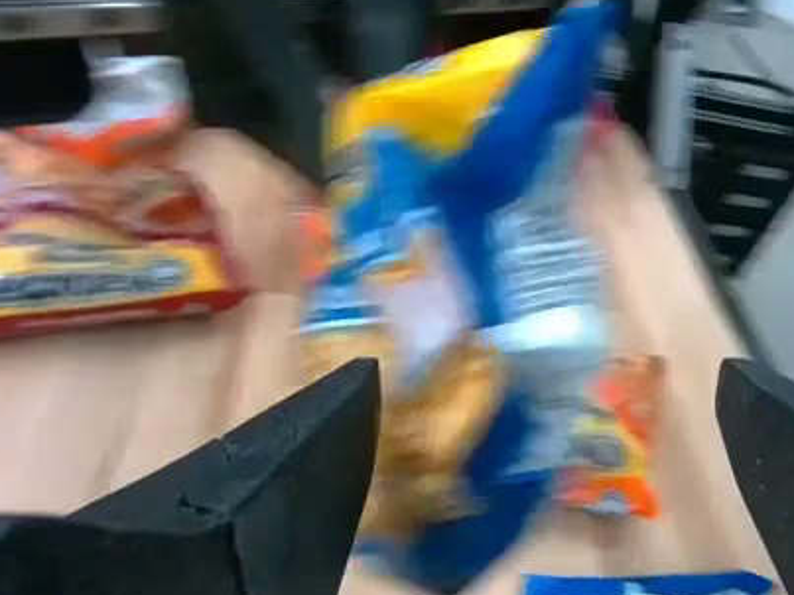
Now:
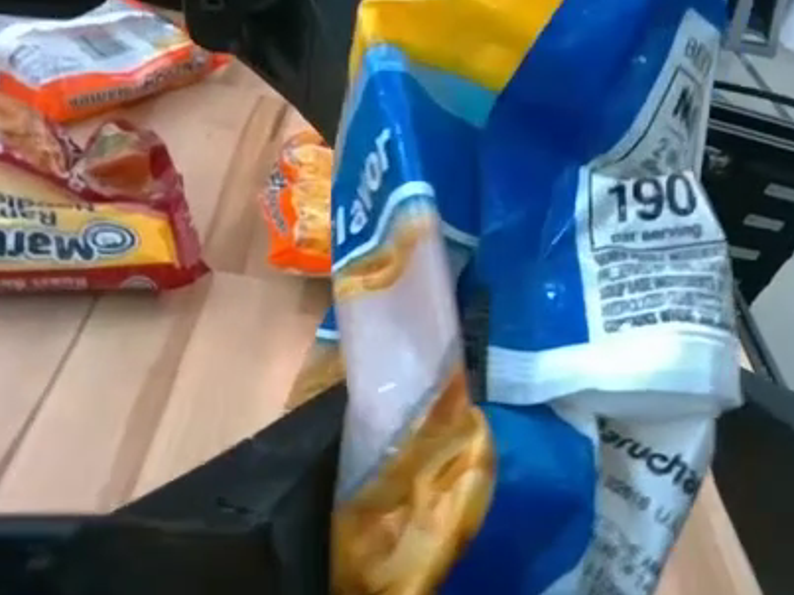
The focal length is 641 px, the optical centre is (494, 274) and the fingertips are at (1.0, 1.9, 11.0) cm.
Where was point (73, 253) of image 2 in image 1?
[140, 287]
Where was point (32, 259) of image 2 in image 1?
[106, 296]
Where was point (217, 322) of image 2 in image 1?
[264, 336]
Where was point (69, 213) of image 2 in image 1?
[132, 253]
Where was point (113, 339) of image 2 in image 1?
[176, 360]
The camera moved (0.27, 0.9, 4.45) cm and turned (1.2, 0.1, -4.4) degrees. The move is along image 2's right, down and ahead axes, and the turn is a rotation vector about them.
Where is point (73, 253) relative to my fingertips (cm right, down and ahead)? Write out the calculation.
Same point in image 1: (140, 287)
Lens distortion: small
Without the rotation = (140, 287) rotated by (-1.2, -0.1, 4.4) degrees = (138, 273)
Shift in x = 138 − 73 = 65 px
Pixels from centre = 138 − 494 = -356 px
Depth = (focal length × move right − pixels from centre × move ahead) / shift = (641 × 0.27 − (-356) × 4.45) / 65 = (173.07 − (-1584.2)) / 65 = 1757.27 / 65 = 27.0 cm
Right of the camera ≈ -18.0 cm
Down from the camera ≈ -0.9 cm
Offset = (right, down, depth) − fingertips = (-18.0, -0.9, 27.0) − (1.0, 1.9, 11.0) = (-19.0, -2.8, 16.0) cm
Would the fingertips close on that exact spot? no
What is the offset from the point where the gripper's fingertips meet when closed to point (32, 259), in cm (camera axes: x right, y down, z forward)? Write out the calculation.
Same point in image 1: (106, 296)
Lens distortion: small
Without the rotation = (106, 296) rotated by (-1.2, -0.1, 4.4) degrees = (103, 280)
Shift in x = 103 − 32 = 71 px
Pixels from centre = 103 − 494 = -391 px
Depth = (focal length × move right − pixels from centre × move ahead) / shift = (641 × 0.27 − (-391) × 4.45) / 71 = (173.07 − (-1739.95)) / 71 = 1913.02 / 71 = 26.9 cm
Right of the camera ≈ -19.7 cm
Down from the camera ≈ -0.6 cm
Offset = (right, down, depth) − fingertips = (-19.7, -0.6, 26.9) − (1.0, 1.9, 11.0) = (-20.7, -2.5, 15.9) cm
Would the fingertips close on that exact spot? no
